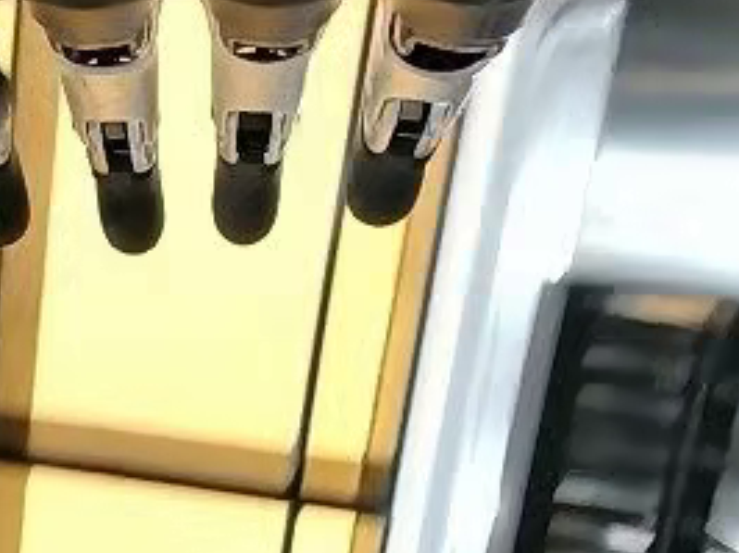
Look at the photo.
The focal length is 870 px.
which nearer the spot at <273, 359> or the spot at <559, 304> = the spot at <559, 304>
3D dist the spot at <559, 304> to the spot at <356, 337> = 171 mm
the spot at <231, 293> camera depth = 591 mm
